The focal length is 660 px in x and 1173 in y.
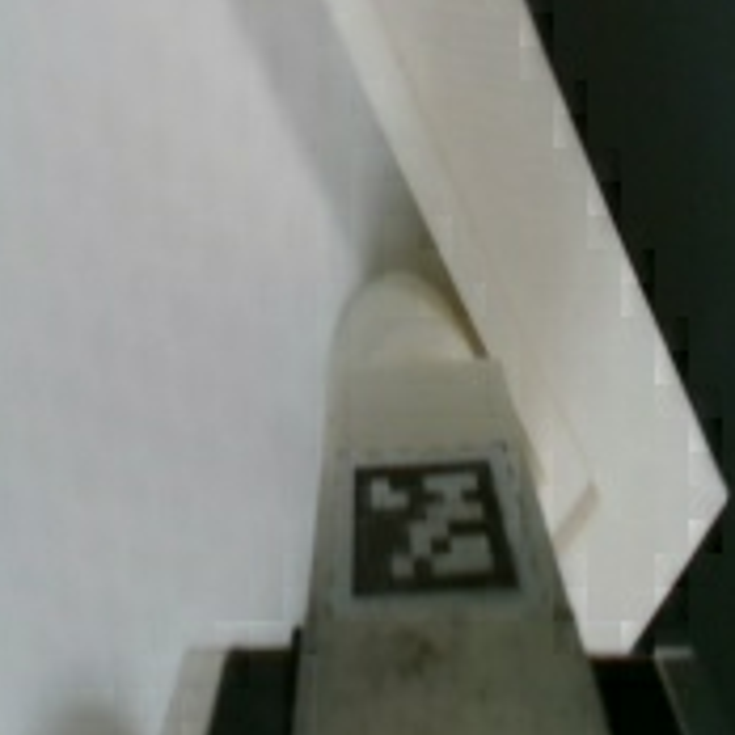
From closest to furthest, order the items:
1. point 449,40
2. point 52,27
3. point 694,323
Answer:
point 449,40
point 52,27
point 694,323

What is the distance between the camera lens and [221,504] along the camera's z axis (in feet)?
0.518

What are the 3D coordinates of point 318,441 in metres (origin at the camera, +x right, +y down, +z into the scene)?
(-0.011, 0.010, 0.157)

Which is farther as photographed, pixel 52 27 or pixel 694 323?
pixel 694 323

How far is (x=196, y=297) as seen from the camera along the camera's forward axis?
0.149 meters

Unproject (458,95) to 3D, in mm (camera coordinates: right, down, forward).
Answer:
(16, -27, 118)

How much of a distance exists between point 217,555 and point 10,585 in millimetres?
47

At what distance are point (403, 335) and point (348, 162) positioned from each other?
1.06 inches

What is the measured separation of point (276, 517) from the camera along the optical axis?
0.159 metres

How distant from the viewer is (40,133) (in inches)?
5.57

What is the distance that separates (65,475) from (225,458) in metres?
0.036

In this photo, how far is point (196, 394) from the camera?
15.3cm

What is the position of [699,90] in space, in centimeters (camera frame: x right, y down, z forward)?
(7.6, -3.5, 14.9)

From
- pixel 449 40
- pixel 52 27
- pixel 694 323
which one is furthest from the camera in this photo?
pixel 694 323

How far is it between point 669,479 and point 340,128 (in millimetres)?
80

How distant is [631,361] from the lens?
0.128 m

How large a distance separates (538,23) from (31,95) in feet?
0.352

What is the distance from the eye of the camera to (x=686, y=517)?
0.135 meters

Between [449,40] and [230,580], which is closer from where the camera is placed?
[449,40]

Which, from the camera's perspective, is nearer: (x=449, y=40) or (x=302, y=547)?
(x=449, y=40)

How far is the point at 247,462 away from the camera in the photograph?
15.7 centimetres

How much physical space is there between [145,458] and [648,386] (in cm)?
10.9

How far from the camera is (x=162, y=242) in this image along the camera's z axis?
0.482ft
